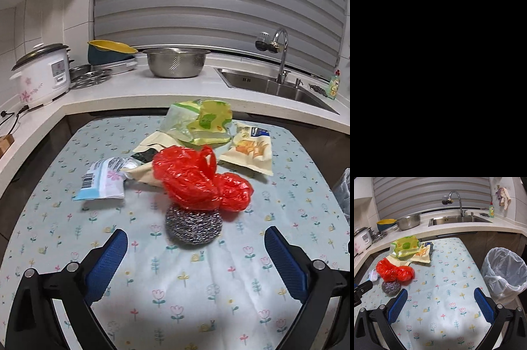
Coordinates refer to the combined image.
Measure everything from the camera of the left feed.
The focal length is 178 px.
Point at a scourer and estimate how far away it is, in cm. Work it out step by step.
Pixel: (194, 226)
Edges: (165, 223), (220, 231)
Size in the image = √((220 − 165)² + (231 − 223)²) = 56 px
True size ≈ 7.2 cm
Depth = focal length × true size ÷ size in the image = 178 × 7.2 ÷ 56 = 22.9 cm
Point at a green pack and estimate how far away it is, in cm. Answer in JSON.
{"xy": [205, 120], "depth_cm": 36.0}
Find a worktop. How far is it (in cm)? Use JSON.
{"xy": [136, 88], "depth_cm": 50.6}
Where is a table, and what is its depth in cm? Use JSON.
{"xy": [165, 322], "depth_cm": 15.6}
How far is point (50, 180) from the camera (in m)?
0.30
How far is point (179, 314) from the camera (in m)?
0.17
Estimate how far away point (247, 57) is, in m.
0.87
